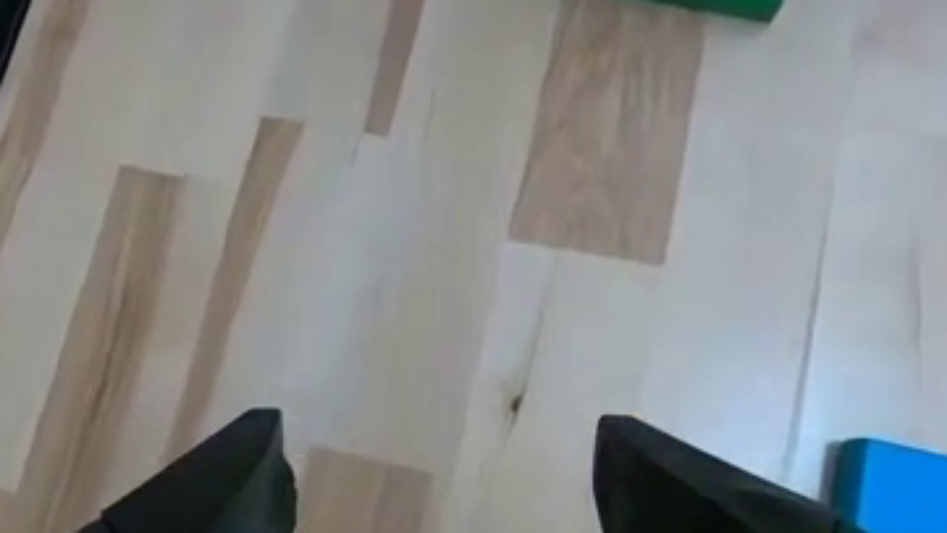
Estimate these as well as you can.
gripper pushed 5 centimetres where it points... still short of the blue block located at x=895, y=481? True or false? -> True.
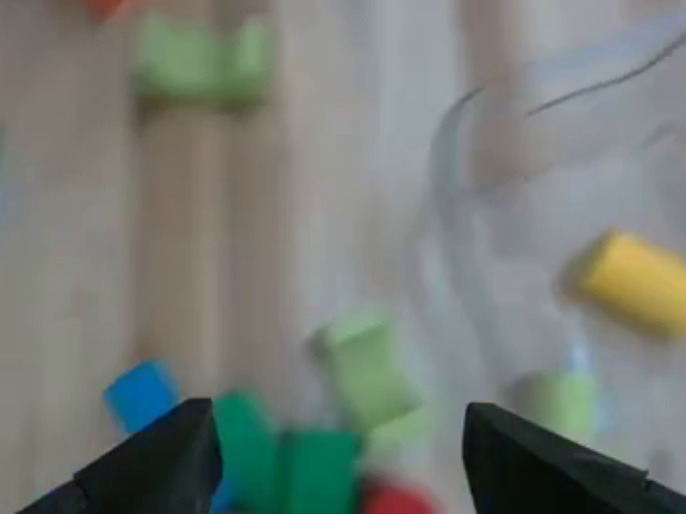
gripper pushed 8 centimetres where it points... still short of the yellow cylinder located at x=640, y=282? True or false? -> True.
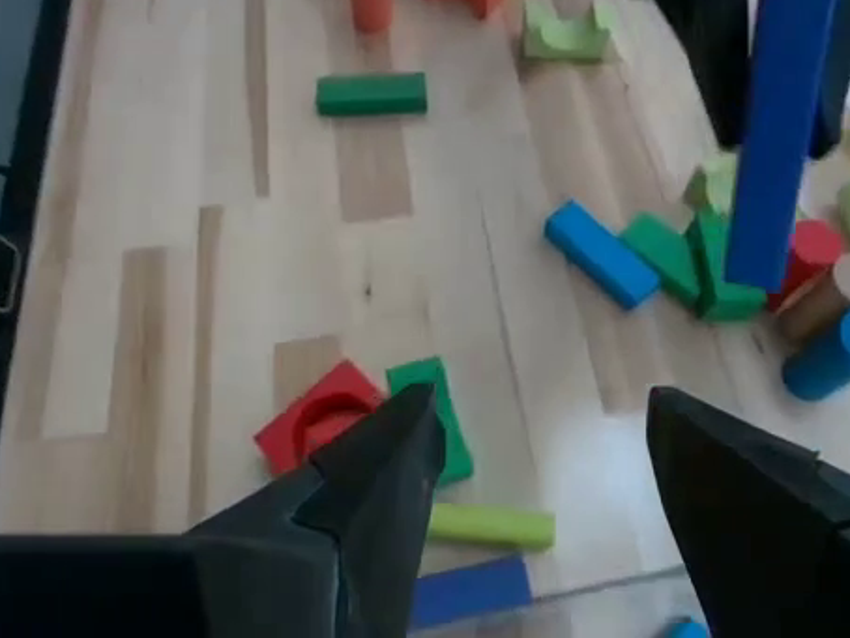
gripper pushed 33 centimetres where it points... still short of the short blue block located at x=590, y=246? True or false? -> False.
